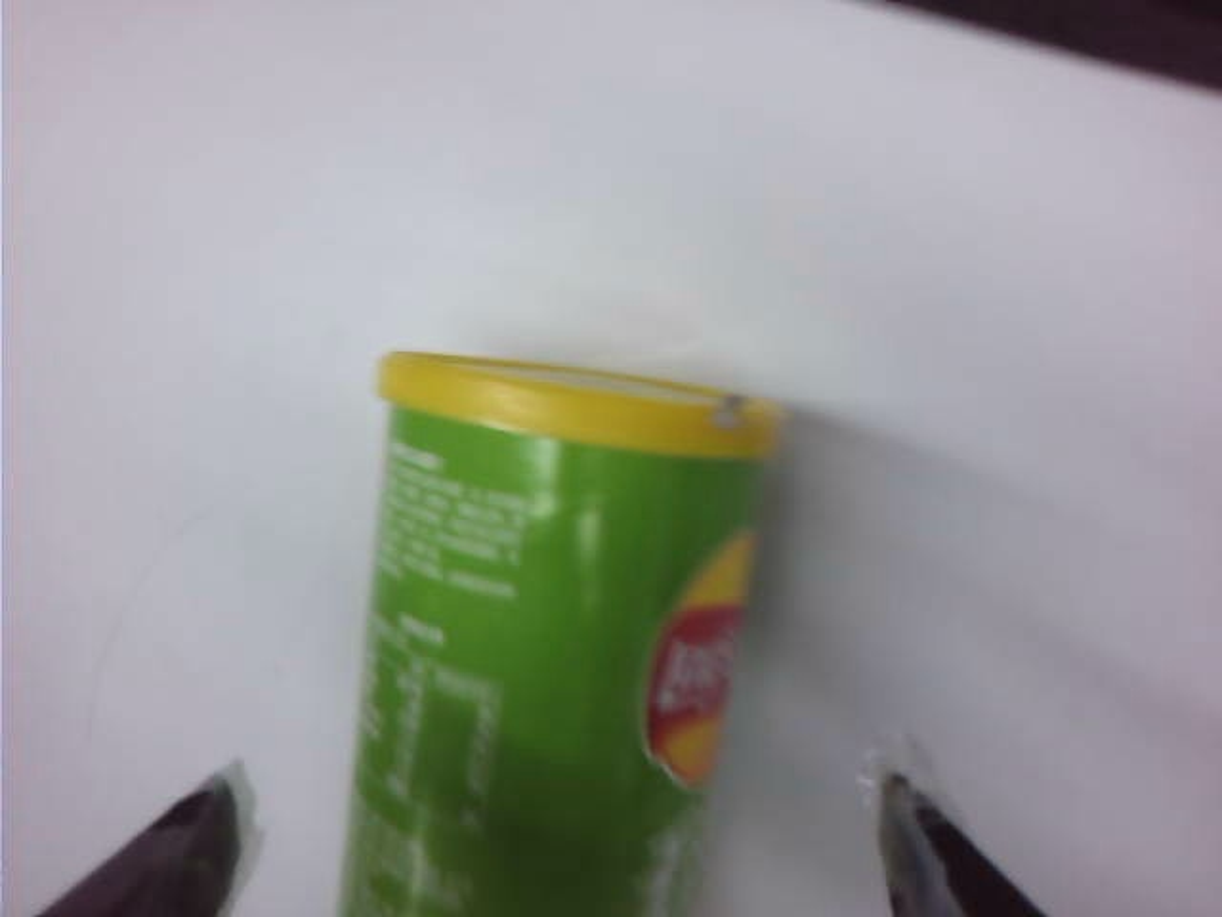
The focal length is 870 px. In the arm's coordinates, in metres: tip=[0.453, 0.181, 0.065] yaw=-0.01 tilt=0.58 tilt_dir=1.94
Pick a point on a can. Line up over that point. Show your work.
Can: pixel (545, 652)
Where the gripper would land: (613, 711)
Error right in the image ≈ -0.009 m
Error up in the image ≈ 0.008 m
Image right, in the arm's axes = (cos(yaw), sin(yaw)) = (cos(-0.01), sin(-0.01)) = (1.000, -0.010)
Image up, in the arm's axes = (-sin(yaw), cos(yaw)) = (0.010, 1.000)
Move = error right × image right + error up × image up = -0.009 × (1.000, -0.010) + 0.008 × (0.010, 1.000) = (-0.009, 0.008) m
Goal = tip + move = (0.453, 0.181) + (-0.009, 0.008) = (0.444, 0.189) m
Distance to move = √((-0.009)² + 0.008²) = 0.012 m
Already lined up (within 0.02 m)? 0.012 < 0.02, so yes
